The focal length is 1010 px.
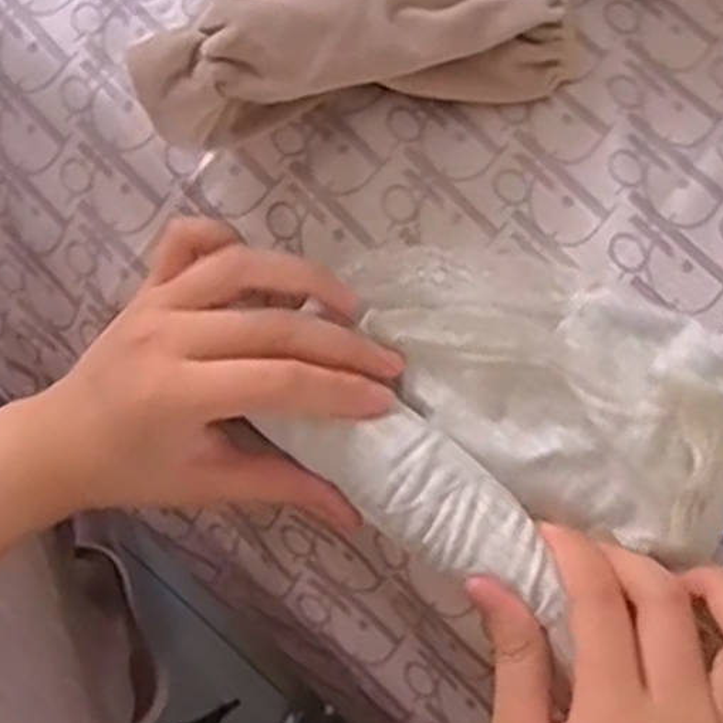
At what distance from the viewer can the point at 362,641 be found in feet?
1.482

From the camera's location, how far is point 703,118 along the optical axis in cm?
40.9

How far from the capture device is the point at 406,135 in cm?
40.5

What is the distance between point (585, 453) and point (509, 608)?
0.063 m

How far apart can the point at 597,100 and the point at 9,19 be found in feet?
0.829

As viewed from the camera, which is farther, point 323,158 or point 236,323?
point 323,158

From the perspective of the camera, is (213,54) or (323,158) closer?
(213,54)

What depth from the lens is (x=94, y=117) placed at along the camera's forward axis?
1.359 feet

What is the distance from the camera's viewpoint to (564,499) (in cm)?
38.5

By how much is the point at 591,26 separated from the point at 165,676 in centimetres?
63.2

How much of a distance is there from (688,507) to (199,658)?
61.0 centimetres

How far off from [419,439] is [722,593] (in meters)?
0.114

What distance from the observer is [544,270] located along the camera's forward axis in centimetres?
38.9

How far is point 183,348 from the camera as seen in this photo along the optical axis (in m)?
0.367

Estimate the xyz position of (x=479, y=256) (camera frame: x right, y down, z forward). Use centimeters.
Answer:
(4.6, -4.1, 39.3)

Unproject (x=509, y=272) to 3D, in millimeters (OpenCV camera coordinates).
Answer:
(57, -35, 391)

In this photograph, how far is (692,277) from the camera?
398 millimetres

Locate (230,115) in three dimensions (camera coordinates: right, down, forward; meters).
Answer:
(-0.052, -0.098, 0.397)

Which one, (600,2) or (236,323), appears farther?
(600,2)

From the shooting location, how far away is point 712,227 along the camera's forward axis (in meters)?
0.400

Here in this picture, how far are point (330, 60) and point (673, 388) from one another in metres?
0.168
